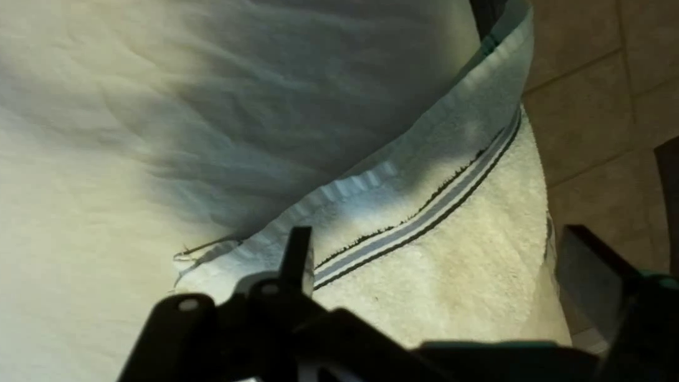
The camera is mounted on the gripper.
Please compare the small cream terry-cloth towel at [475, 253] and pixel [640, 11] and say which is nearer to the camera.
the small cream terry-cloth towel at [475, 253]
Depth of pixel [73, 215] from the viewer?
about 23.0 cm
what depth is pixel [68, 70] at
about 20.0 cm
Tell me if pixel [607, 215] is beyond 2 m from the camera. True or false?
false
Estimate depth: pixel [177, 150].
about 21.8 cm
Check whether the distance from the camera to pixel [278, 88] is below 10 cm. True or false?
false
